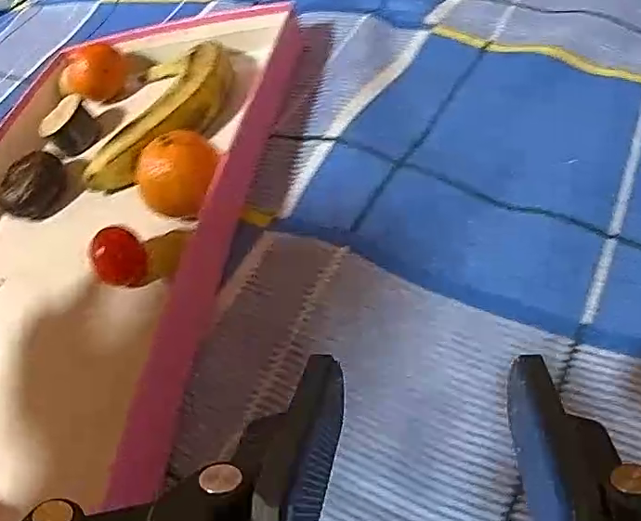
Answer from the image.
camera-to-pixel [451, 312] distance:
7.9 inches.
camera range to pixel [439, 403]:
7.1 inches.
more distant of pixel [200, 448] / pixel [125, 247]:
Pixel [125, 247].
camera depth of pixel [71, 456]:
7.9 inches.
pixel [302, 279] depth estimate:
8.6 inches.
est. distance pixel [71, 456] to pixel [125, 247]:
3.5 inches.
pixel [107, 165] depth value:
10.6 inches.
